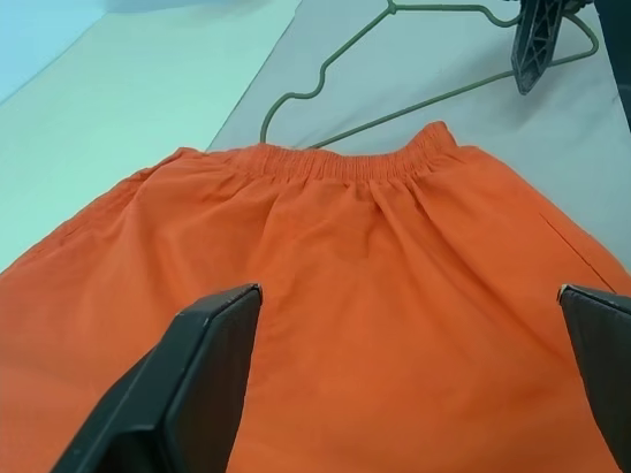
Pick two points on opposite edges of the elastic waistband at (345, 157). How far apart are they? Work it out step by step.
Real size ≈ 17.2 cm
Opposite edges: (247, 170), (456, 144)
Apparent size = sqrt((456 - 247)^2 + (170 - 144)^2) = 211 px
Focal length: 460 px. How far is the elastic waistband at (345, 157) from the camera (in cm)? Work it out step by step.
Distance = focal length * real size / apparent size = 460 * 17.2 / 211 = 37.5 cm
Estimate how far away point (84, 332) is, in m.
0.32
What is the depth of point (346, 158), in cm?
36.9
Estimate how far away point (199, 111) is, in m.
0.52
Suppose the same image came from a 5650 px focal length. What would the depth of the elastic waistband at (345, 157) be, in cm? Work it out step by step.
Distance = focal length * real size / apparent size = 5650 * 17.2 / 211 = 460.6 cm
